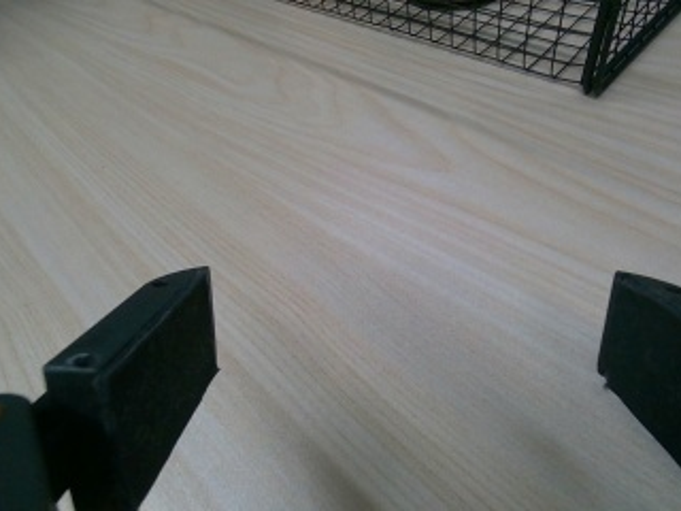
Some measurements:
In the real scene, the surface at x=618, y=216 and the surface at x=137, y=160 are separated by 202mm, point to point.
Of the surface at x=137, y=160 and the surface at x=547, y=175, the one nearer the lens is the surface at x=547, y=175.
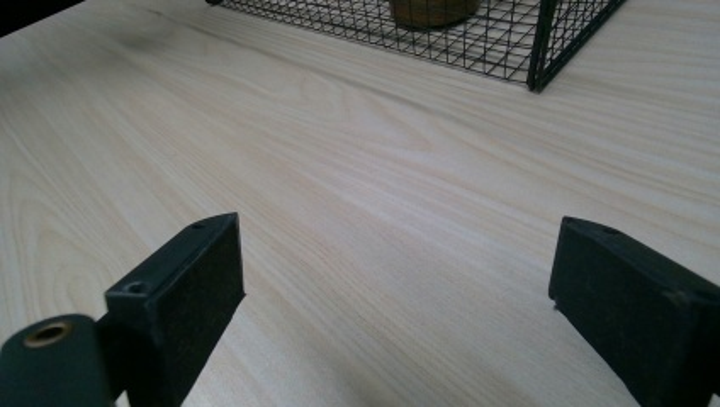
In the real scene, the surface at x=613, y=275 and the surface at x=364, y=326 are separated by 90mm, point to point.
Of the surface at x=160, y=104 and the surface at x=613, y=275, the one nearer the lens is the surface at x=613, y=275.
